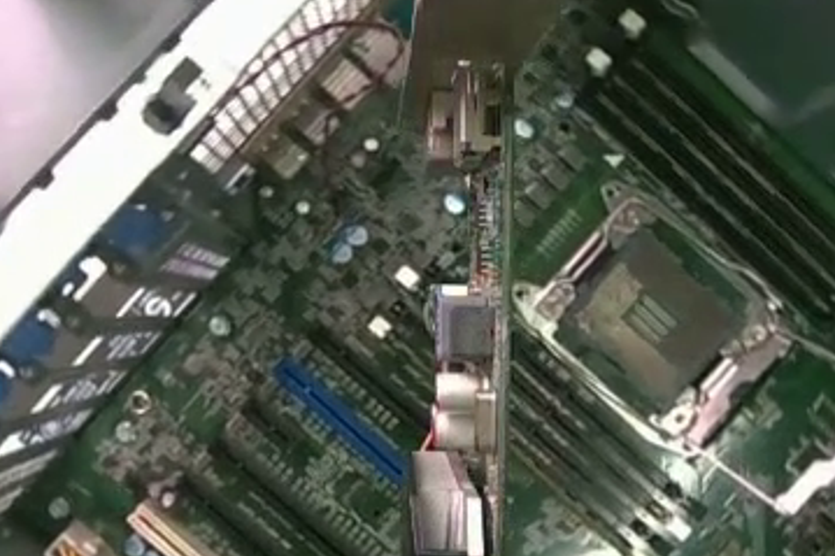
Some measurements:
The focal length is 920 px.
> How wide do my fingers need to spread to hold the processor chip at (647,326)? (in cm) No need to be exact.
6 cm.
